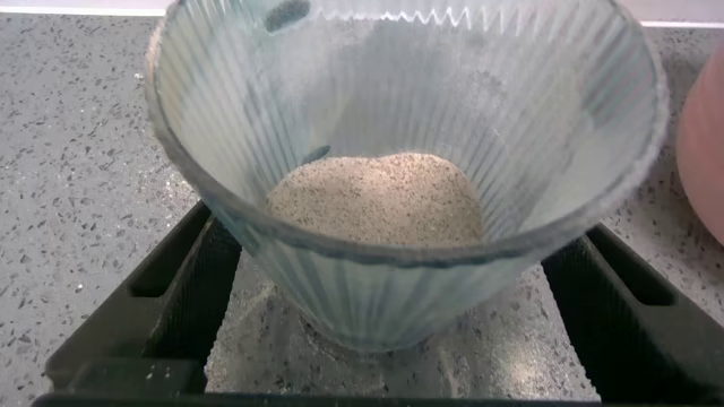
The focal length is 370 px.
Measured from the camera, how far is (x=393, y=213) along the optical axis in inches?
6.35

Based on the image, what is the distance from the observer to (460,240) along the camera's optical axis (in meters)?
0.155

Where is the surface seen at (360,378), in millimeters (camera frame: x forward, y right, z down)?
(130, 2, 63)

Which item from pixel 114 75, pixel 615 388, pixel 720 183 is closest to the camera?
pixel 615 388

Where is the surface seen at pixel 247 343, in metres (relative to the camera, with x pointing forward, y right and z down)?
(0.137, -0.041, 0.053)

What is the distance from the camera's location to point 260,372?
13.2 centimetres

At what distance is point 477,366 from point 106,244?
0.161 meters

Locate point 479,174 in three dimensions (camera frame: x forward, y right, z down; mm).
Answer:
(155, 53, -12)

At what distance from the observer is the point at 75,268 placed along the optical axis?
15.3cm

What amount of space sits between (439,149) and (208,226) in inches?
4.43

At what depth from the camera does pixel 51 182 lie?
17.6cm

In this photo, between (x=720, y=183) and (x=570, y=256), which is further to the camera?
(x=720, y=183)

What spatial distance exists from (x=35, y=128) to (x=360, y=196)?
180 millimetres

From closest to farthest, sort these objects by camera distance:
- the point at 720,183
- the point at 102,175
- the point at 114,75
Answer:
the point at 720,183 < the point at 102,175 < the point at 114,75

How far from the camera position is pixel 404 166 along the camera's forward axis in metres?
0.174

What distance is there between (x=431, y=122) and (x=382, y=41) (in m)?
0.042

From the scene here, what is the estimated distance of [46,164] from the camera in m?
0.182

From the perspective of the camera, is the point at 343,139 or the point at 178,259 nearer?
the point at 178,259

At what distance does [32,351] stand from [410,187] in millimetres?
163

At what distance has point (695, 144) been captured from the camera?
13.5 cm

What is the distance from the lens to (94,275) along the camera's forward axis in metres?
0.151
